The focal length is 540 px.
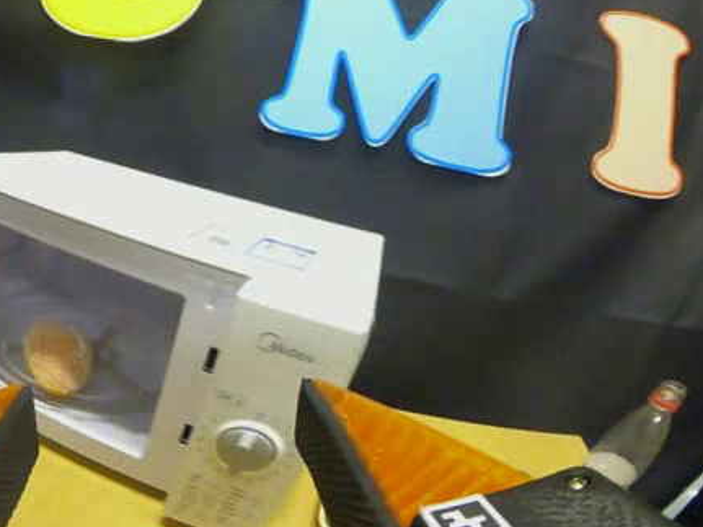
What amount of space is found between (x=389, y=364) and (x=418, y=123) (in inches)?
15.17

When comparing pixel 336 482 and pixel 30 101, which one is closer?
pixel 336 482

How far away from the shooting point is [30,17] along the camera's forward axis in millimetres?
619

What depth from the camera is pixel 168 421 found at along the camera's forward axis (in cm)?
34.3

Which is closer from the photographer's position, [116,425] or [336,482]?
[336,482]

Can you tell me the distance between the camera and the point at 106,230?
0.31 m

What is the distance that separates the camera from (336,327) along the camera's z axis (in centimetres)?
29.8

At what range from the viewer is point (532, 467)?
55.1cm

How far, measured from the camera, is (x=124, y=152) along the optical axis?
686 millimetres

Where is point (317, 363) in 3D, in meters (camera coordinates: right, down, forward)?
(-0.017, 0.066, 0.303)

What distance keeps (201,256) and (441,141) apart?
0.48 meters

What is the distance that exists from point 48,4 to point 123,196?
0.50 metres

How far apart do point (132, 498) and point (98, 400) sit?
0.11 m

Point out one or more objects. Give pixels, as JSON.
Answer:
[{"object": "microwave", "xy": [165, 312]}]

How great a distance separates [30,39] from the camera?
631mm

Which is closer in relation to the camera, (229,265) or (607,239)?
(229,265)

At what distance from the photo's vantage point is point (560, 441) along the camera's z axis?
62.0cm

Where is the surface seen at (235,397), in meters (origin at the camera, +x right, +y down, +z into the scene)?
(-0.066, 0.096, 0.312)
